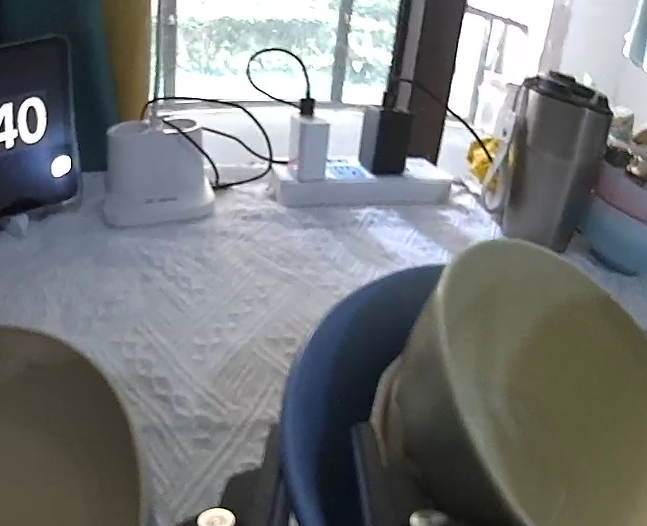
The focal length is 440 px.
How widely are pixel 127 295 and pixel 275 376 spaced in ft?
0.389

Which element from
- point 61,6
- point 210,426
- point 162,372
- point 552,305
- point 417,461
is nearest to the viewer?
point 417,461

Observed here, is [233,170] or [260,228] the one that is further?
[233,170]

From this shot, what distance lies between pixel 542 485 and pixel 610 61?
8.710 ft

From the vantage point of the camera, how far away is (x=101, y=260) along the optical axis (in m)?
0.298

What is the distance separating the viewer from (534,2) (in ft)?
5.937

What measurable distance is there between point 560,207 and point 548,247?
0.043 meters

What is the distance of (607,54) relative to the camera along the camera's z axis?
1.872 m

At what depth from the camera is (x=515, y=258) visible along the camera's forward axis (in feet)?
0.458

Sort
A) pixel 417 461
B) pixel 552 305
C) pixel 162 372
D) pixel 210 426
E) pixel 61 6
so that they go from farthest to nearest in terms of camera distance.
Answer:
pixel 61 6 → pixel 162 372 → pixel 210 426 → pixel 552 305 → pixel 417 461

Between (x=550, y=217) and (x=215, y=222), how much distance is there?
0.298 m

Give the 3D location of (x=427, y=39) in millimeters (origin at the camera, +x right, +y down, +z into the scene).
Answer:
(135, -300, 516)

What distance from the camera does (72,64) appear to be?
345 mm

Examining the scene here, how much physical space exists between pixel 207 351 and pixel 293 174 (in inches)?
8.69

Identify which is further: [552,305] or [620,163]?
[620,163]

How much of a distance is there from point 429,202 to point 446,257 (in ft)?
0.360

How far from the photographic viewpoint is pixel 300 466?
9.2 cm

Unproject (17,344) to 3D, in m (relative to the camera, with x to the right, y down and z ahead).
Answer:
(-0.142, 0.032, 0.166)

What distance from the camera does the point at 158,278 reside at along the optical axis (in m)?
0.286

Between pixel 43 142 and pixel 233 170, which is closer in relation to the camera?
pixel 43 142

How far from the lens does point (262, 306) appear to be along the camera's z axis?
27.2 cm

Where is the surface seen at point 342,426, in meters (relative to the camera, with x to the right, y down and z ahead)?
(0.006, 0.048, 0.124)

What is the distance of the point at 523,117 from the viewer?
0.347m
